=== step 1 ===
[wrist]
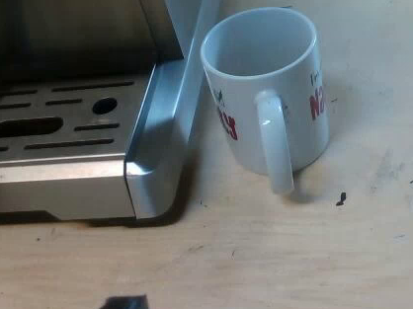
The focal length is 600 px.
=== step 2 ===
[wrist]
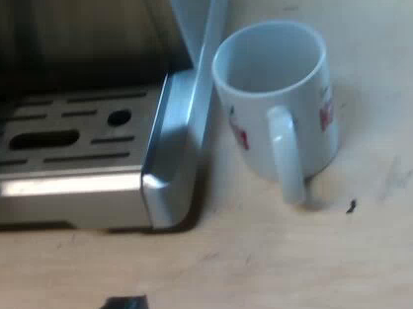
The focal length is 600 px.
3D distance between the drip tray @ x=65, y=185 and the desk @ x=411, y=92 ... 28.6 cm
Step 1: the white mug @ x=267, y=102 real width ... 7.6 cm
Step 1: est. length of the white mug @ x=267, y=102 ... 12.1 cm
